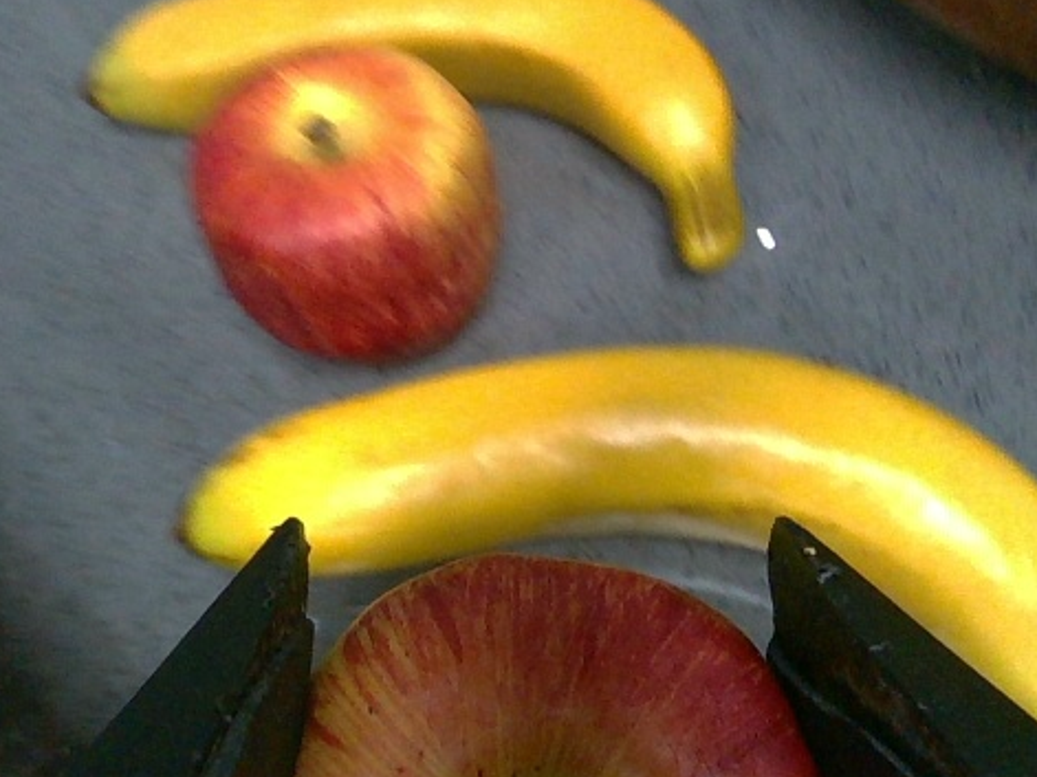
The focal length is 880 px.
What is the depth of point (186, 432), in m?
0.221
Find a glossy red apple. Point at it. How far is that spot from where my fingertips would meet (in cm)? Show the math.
Where the fingertips would meet: at (519, 537), depth ≈ 10.2 cm
Glossy red apple: at (558, 738), depth ≈ 7.9 cm
Forward = object depth - fingertip depth = 7.9 - 10.2 = -2.3 cm
Right of the fingertips ≈ 0.2 cm
Down from the fingertips ≈ 1.3 cm
Total distance = sqrt(forward^2 + right^2 + down^2) = sqrt((-2.3)^2 + 0.2^2 + 1.3^2) = 2.6 cm
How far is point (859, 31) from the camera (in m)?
0.267
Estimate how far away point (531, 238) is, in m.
0.241
